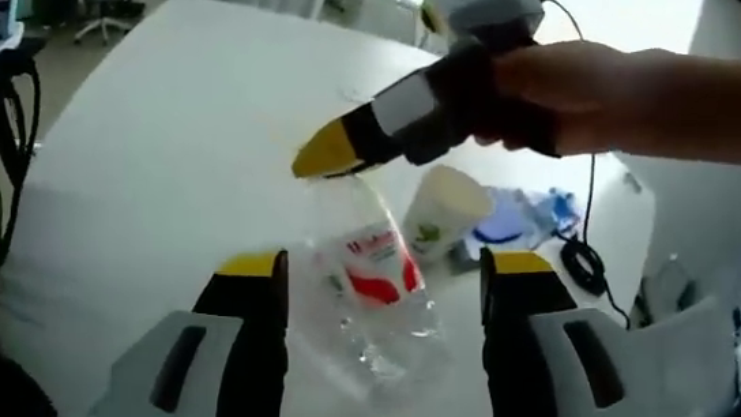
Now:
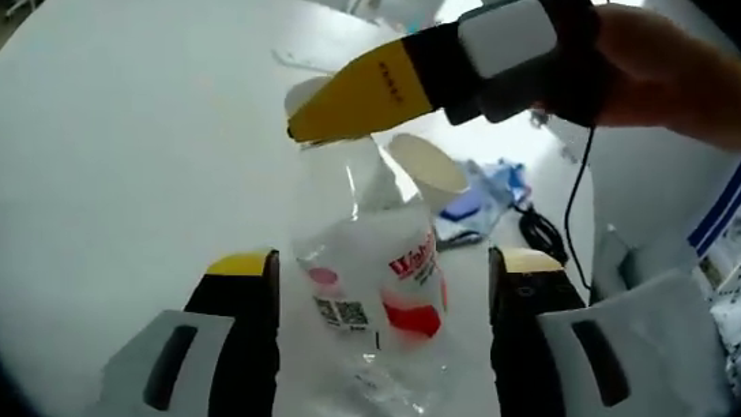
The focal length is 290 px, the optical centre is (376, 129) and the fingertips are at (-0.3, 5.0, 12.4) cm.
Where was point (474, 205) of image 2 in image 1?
[516, 231]
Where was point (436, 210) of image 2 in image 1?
[465, 232]
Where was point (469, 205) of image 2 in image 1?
[509, 230]
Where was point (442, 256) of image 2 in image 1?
[469, 274]
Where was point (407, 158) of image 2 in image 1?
[441, 187]
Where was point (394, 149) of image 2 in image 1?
[429, 179]
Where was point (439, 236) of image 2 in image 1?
[469, 254]
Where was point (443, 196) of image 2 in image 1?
[468, 220]
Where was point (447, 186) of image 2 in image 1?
[471, 211]
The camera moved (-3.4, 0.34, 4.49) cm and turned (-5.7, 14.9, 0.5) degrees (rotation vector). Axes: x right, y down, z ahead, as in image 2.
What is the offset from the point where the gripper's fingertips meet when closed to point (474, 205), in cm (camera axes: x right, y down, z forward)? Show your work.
Match in image 1: (516, 231)
Lens distortion: too large to triangulate
Depth: about 35.1 cm
Right of the camera: about 12.7 cm
Down from the camera: about 9.7 cm
Offset = (right, down, depth) - fingertips = (12.7, 9.7, 35.1) - (-0.3, 5.0, 12.4) = (13.0, 4.7, 22.7) cm
Is that point where the fingertips would close? no
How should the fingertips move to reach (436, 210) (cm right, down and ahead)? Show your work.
Match in image 1: (465, 232)
Lens distortion: small
Corrected for the turn = (465, 232) rotated by (5.7, -14.9, -0.5) degrees = (386, 196)
Shift in x = 386 - 436 = -50 px
Pixels from centre = 386 - 376 = 10 px
Depth = (focal length * move right - pixels from centre * move ahead) / shift = (290 * (-3.4) - 10 * 4.49) / (-50) = (-986 - 44.9) / (-50) = -1030.9 / (-50) = 20.6 cm
Right of the camera: about 4.5 cm
Down from the camera: about 6.0 cm
Offset = (right, down, depth) - fingertips = (4.5, 6.0, 20.6) - (-0.3, 5.0, 12.4) = (4.8, 1.0, 8.2) cm
Is that point where the fingertips would close? no
